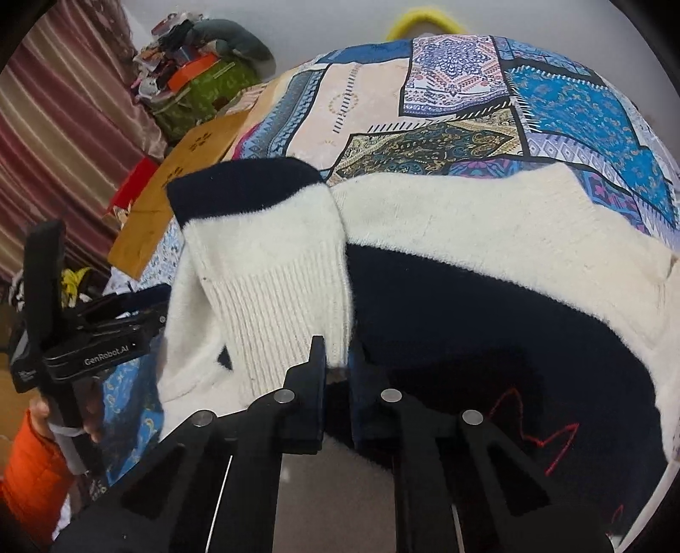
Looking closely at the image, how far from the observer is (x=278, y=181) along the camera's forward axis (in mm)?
165

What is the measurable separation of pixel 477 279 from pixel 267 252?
0.113 meters

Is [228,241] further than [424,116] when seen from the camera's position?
No

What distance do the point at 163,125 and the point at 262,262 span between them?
178.5 centimetres

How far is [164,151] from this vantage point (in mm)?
1254

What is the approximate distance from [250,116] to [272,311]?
52.7 cm

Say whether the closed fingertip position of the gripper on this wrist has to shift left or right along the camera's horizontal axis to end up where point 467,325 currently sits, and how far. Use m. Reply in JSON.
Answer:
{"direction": "right", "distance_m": 0.056}

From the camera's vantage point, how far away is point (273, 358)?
0.432 feet

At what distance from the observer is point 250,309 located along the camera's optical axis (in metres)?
0.141

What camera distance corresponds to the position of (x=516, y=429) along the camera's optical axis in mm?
75

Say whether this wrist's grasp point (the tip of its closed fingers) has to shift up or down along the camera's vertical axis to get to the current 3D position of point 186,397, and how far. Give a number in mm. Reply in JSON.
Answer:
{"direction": "down", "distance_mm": 38}

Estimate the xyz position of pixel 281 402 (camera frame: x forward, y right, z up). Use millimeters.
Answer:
(75, -16, -37)

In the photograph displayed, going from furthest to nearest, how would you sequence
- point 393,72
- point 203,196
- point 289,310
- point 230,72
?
point 230,72
point 393,72
point 203,196
point 289,310

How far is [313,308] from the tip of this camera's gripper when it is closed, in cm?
2.6

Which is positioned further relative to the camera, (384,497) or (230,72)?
(230,72)

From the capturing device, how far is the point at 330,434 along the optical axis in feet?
0.334

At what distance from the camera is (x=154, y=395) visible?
178 millimetres

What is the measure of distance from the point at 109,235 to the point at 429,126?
5.169ft

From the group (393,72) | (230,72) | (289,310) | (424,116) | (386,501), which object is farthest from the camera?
(230,72)

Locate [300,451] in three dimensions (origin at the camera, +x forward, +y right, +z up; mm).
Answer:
(65, -9, -49)

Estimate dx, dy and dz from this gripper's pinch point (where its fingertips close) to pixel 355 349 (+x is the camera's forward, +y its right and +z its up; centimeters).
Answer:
(-2.1, 0.9, 0.9)

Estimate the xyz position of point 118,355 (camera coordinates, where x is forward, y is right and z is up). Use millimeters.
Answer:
(118, -132, -45)

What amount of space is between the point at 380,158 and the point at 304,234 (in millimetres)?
196

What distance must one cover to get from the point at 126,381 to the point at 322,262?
30.8 cm

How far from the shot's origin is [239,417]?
2.79 inches

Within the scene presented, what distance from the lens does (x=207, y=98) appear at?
982 mm

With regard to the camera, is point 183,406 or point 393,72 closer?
point 183,406
